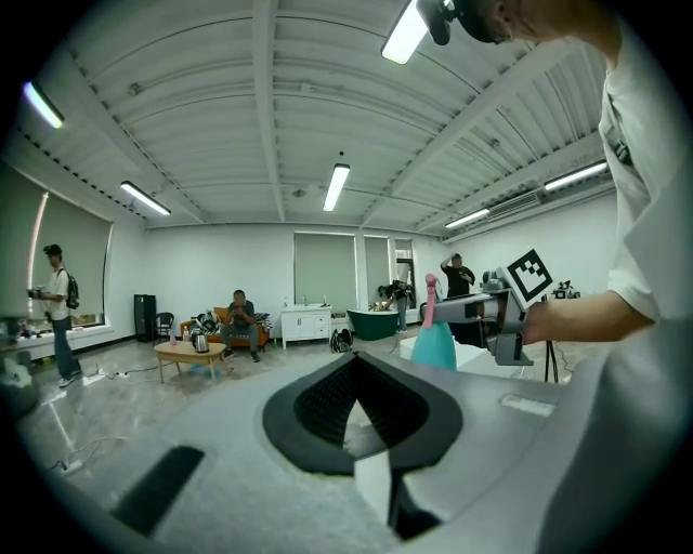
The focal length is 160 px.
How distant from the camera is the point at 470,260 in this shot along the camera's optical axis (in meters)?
4.371

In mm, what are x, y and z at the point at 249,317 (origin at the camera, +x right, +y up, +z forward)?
(-1696, -715, 2460)

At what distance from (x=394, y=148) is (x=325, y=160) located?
963mm

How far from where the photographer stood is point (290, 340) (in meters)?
2.997

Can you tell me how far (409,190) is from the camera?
9.282ft

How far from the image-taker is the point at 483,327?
199mm

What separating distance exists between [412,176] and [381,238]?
2.436m

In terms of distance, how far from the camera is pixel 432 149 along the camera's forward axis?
64.23 inches

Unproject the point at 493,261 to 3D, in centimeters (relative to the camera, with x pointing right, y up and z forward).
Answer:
(395.6, 38.8, 367.5)

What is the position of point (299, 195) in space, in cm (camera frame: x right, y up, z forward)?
(-76.4, 120.7, 225.9)

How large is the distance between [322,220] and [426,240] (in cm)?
329.7

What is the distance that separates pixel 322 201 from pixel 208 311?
3209 mm

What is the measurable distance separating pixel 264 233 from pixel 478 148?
4.363 m

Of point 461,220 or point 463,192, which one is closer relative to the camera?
point 463,192

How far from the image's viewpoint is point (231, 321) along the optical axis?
2.480 meters

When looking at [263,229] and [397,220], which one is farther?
[397,220]

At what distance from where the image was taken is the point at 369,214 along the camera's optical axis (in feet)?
11.736

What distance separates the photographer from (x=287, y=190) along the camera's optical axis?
8.777 feet

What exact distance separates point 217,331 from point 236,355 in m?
0.622

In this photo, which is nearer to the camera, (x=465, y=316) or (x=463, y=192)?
(x=465, y=316)

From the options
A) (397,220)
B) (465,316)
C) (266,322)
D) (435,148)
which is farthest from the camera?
(397,220)

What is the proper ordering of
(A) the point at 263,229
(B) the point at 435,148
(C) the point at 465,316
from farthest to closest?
(A) the point at 263,229 → (B) the point at 435,148 → (C) the point at 465,316

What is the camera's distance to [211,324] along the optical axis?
249.4cm
